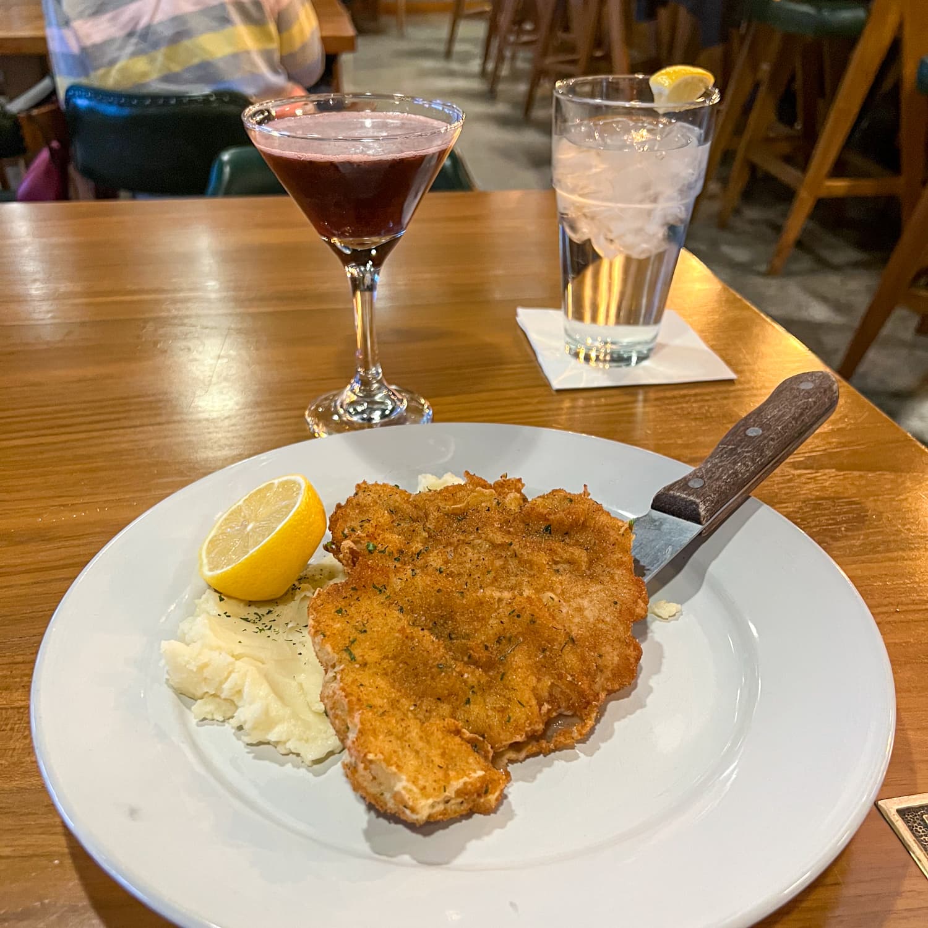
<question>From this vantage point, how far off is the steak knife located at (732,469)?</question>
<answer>0.489 m.</answer>
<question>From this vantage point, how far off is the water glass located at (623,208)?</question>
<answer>0.583 m.</answer>
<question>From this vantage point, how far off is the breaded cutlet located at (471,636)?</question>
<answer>0.431 m.</answer>
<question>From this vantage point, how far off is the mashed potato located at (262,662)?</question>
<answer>0.427 m.</answer>
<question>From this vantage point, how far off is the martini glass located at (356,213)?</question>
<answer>0.534 m.</answer>
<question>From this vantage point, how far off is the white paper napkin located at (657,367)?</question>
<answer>0.624 m.</answer>
